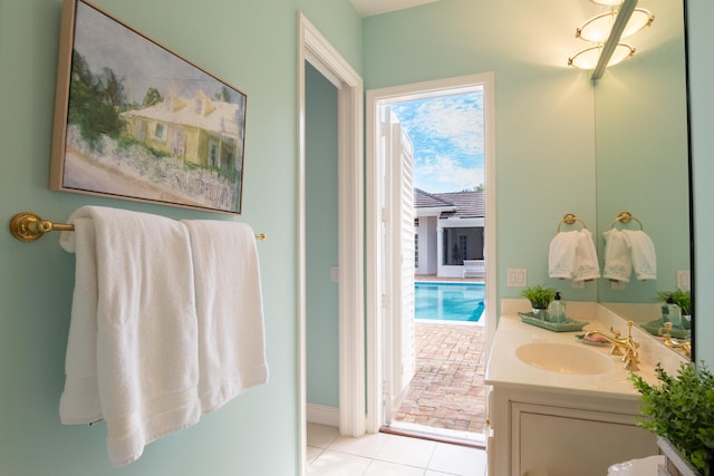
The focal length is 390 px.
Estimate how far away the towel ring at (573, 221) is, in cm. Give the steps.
Opposite edges: (556, 228), (587, 226)
True span ≈ 17.0 cm
Apparent span = √((587 - 556)² + (228 - 226)²) = 31 px
Distance = focal length × true span / apparent span = 390 × 17.0 / 31 = 213.9 cm
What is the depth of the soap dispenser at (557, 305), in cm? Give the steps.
Opposite edges: (556, 291), (557, 323)
True span ≈ 15.7 cm
Apparent span = √((557 - 556)² + (323 - 291)²) = 32 px
Distance = focal length × true span / apparent span = 390 × 15.7 / 32 = 191.3 cm
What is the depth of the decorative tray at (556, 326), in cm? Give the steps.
Opposite edges: (517, 314), (586, 325)
True span ≈ 33.6 cm
Apparent span = √((586 - 517)² + (325 - 314)²) = 70 px
Distance = focal length × true span / apparent span = 390 × 33.6 / 70 = 187.2 cm
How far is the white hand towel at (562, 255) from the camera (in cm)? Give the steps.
Opposite edges: (563, 231), (560, 279)
True span ≈ 25.0 cm
Apparent span = √((563 - 560)² + (279 - 231)²) = 48 px
Distance = focal length × true span / apparent span = 390 × 25.0 / 48 = 203.1 cm
